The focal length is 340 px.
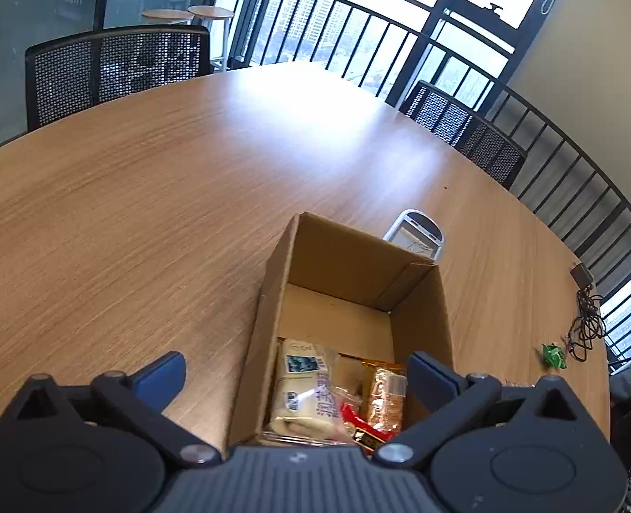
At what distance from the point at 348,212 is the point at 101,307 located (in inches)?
14.28

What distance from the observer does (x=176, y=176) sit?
430 millimetres

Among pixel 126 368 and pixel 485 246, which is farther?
pixel 485 246

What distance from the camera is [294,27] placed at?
1728 millimetres

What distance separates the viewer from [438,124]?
103.0 cm

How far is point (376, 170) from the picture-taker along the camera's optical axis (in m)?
0.631

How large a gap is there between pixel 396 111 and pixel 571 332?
0.748 metres

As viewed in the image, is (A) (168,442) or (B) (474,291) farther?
(B) (474,291)

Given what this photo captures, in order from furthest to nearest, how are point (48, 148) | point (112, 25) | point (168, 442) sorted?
point (112, 25), point (48, 148), point (168, 442)

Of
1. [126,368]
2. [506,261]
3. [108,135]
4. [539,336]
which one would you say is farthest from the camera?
[506,261]

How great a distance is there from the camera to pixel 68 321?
0.252 m

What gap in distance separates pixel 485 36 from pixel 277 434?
79.36 inches

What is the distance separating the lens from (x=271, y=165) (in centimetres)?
52.1

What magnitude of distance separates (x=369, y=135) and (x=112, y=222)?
1.900 feet

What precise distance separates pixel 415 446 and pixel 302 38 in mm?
2158

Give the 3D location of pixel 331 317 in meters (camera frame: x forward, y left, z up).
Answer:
(0.363, -0.017, -0.065)

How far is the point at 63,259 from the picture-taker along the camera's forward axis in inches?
11.30

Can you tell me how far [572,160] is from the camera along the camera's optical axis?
1.295 metres

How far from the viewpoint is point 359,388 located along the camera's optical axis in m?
0.320

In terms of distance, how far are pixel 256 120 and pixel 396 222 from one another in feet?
1.052

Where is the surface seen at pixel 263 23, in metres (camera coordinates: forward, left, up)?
(1.808, 0.314, 1.517)

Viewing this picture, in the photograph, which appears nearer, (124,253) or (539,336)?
(124,253)

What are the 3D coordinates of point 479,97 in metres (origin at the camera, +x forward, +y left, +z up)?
(1.455, -0.841, 0.815)
